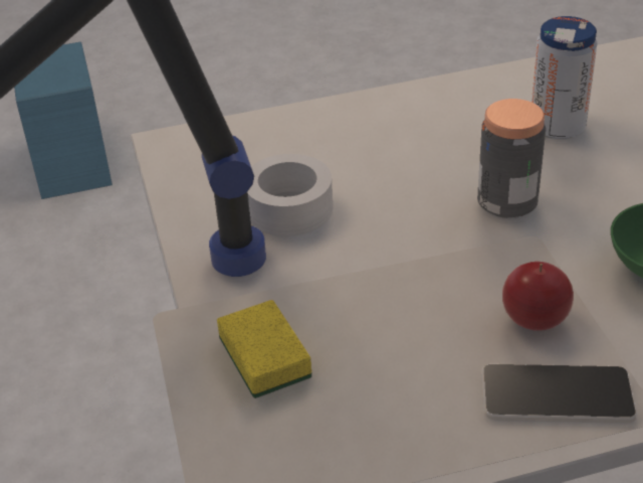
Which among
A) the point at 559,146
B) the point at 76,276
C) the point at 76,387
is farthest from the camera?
the point at 76,276

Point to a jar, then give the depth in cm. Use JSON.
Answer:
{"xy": [565, 74], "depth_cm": 142.3}

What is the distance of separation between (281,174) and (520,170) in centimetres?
31.3

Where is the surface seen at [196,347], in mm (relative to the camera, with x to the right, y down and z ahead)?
(-141, 120, 1206)

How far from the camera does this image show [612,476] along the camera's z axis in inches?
84.18

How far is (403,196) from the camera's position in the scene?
1407mm

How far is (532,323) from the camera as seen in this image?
1.169 meters

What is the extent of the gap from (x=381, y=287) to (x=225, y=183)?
224 millimetres

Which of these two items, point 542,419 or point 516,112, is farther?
point 516,112

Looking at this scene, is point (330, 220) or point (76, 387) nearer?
point (330, 220)

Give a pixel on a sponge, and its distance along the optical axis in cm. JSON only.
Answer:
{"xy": [264, 348], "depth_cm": 115.6}

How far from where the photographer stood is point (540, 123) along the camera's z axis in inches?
50.59

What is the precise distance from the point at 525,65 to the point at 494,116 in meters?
0.387

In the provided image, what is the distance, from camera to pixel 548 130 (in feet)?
4.872

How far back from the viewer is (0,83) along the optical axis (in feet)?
3.485

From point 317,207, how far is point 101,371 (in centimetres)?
123.6

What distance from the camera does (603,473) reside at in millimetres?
2145

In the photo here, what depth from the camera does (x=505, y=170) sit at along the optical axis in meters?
1.310

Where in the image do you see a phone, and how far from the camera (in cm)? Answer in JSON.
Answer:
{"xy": [558, 393], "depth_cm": 111.7}

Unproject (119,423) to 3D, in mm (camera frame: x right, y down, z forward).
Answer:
(-437, 391, 2304)
